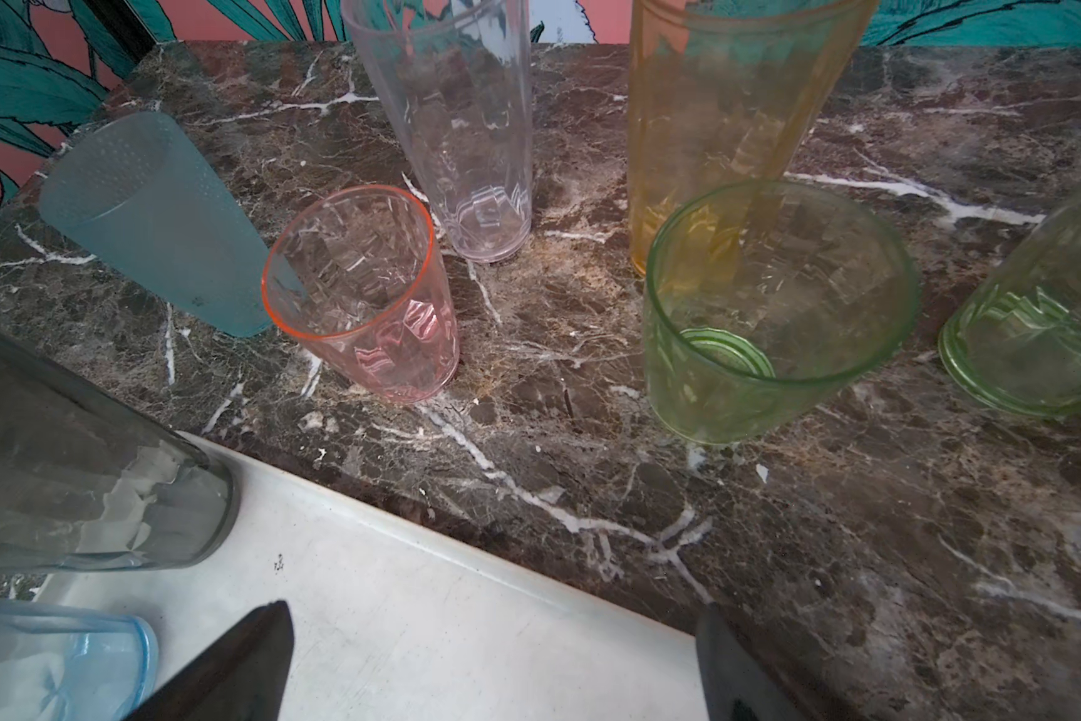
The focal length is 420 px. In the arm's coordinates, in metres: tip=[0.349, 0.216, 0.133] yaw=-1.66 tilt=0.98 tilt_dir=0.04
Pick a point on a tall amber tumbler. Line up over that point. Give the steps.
Tall amber tumbler: pixel (736, 66)
Spot straight below the gripper: (537, 633)
Gap right in the picture: about 0.090 m
Gap up in the picture: about 0.157 m
Picture right, in the arm's axes = (cos(yaw), sin(yaw)) = (cos(-1.66), sin(-1.66)) = (-0.089, -0.996)
Picture up, in the arm's axes = (-sin(yaw), cos(yaw)) = (0.996, -0.089)
Move = gap right * picture right + gap up * picture up = 0.090 * (-0.089, -0.996) + 0.157 * (0.996, -0.089) = (0.148, -0.104) m
Goal = tip + move = (0.349, 0.216) + (0.148, -0.104) = (0.497, 0.112) m
Distance to move = sqrt(0.148^2 + (-0.104)^2) = 0.181 m
Lined up already (within 0.02 m)? 0.181 >= 0.02, so no
